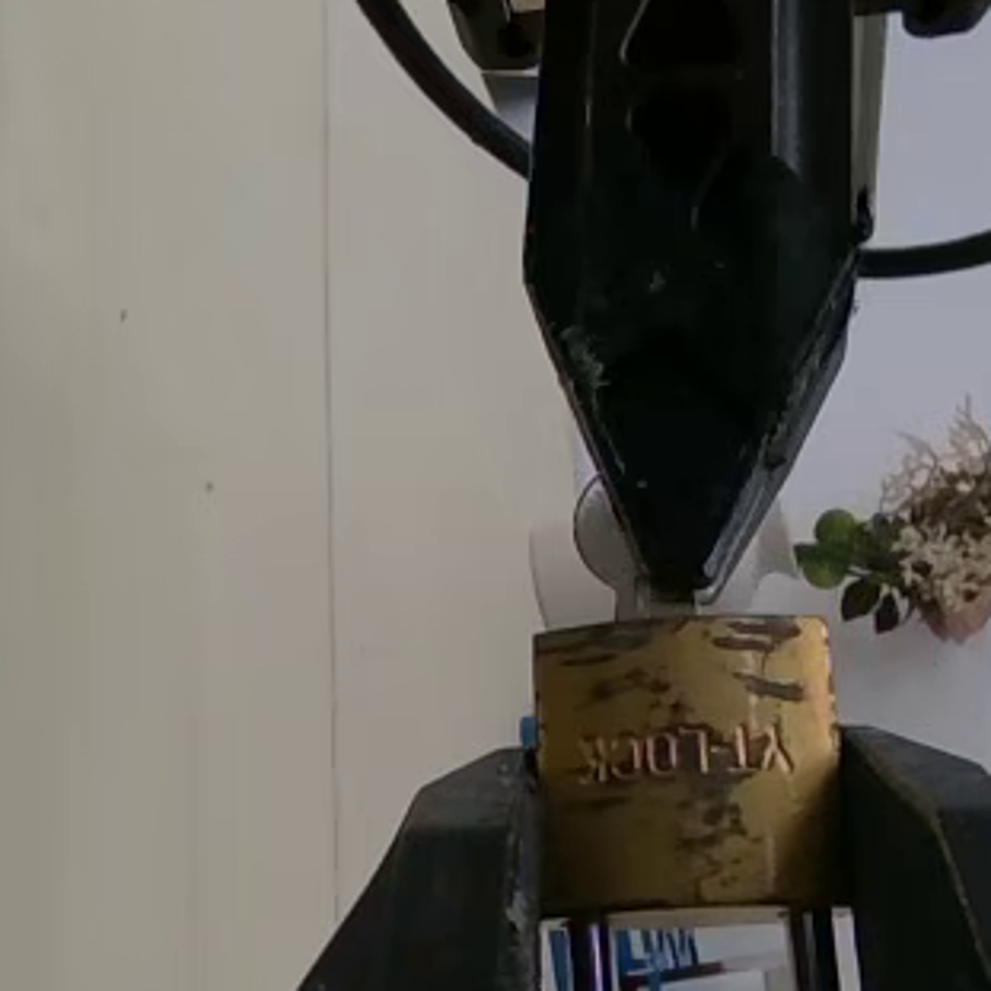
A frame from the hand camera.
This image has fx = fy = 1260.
Q: The brass padlock at [683, 728] — how wide is it in reality?
A: 11.2 centimetres
B: 2.3 centimetres
C: 3.9 centimetres
D: 6.6 centimetres
A: B: 2.3 centimetres
Q: Camera distance of the brass padlock at [683, 728]?
A: 5.2 centimetres
B: 9.7 centimetres
A: B: 9.7 centimetres
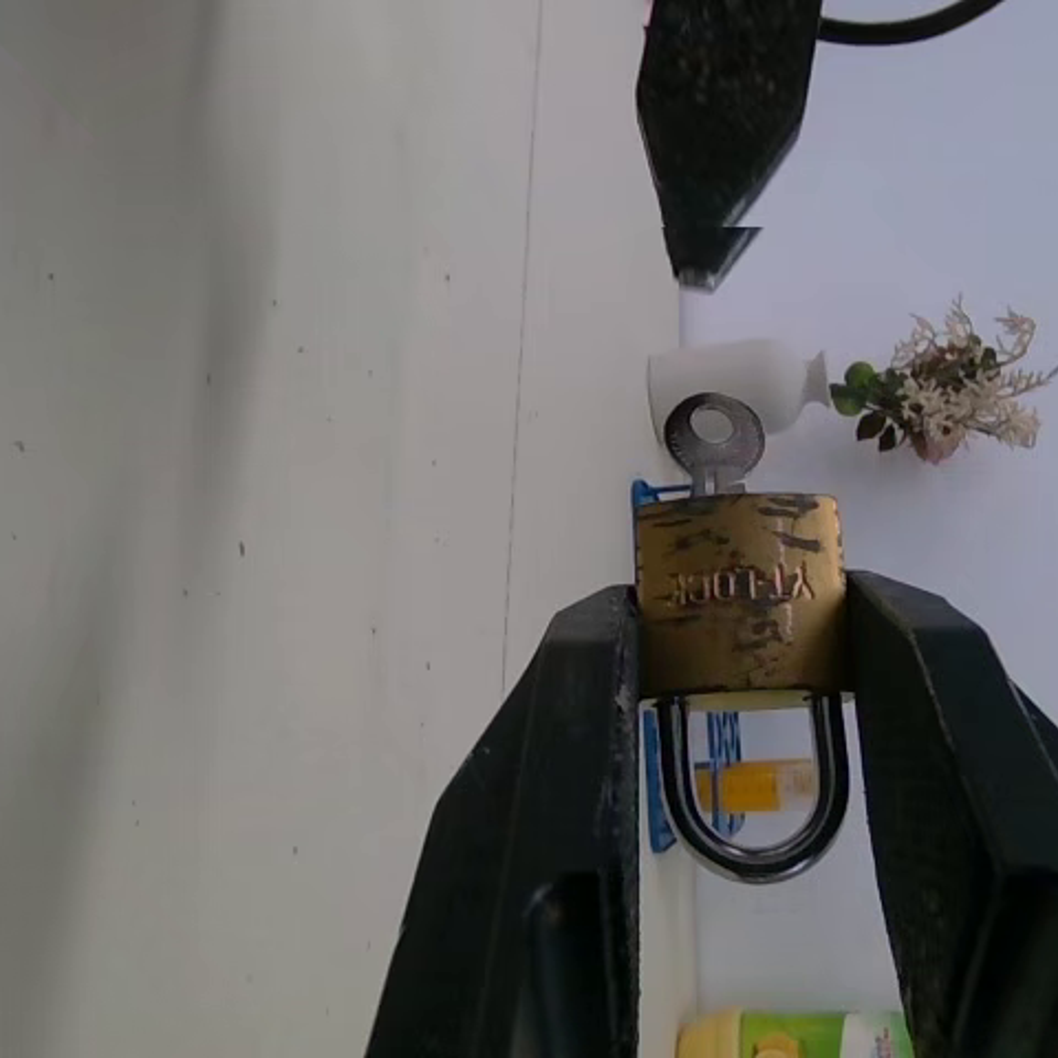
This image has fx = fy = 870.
Q: Camera distance of the brass padlock?
A: 4.6 centimetres
B: 9.7 centimetres
A: B: 9.7 centimetres
